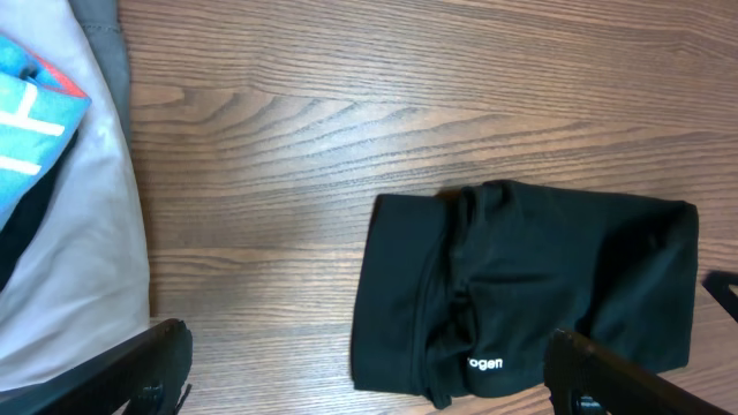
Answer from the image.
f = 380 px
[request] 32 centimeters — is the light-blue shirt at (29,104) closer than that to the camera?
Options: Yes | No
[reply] Yes
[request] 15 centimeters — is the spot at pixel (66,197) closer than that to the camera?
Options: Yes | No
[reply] No
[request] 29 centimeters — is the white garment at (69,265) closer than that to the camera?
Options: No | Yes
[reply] Yes
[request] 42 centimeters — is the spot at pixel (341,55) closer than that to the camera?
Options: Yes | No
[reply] Yes
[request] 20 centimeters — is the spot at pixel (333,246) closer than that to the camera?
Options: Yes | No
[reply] No
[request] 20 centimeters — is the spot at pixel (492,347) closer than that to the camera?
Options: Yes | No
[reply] No
